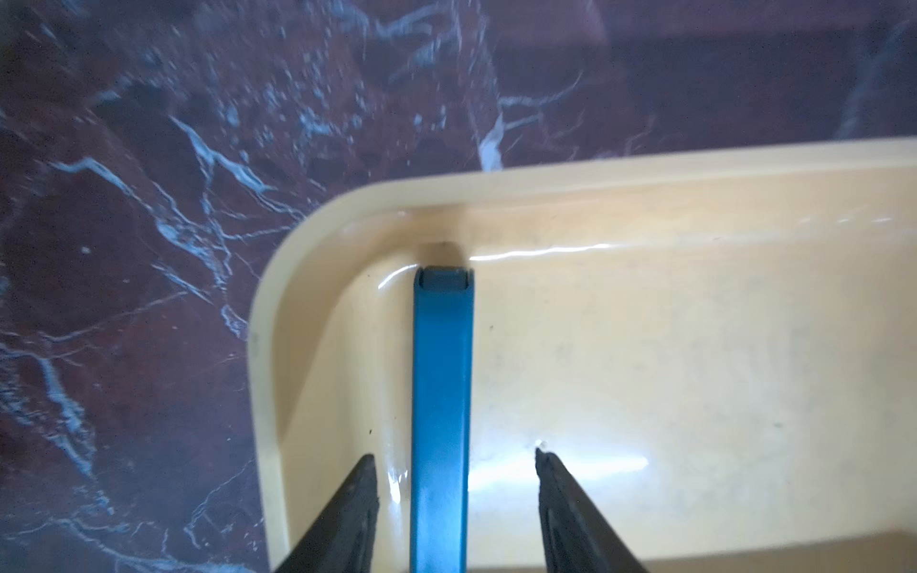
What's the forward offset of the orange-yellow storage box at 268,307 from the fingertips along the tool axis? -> The along-axis distance from the fingertips to the orange-yellow storage box at 268,307 works out to 2.3 centimetres.
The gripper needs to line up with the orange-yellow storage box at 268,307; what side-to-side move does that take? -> Compared with the fingertips, the orange-yellow storage box at 268,307 sits off to the side by 5.9 centimetres to the left.
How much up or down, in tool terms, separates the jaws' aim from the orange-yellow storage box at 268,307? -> Viewed through the wrist-mounted camera, the orange-yellow storage box at 268,307 is displaced vertically from the gripper's boresight by 3.7 centimetres up.
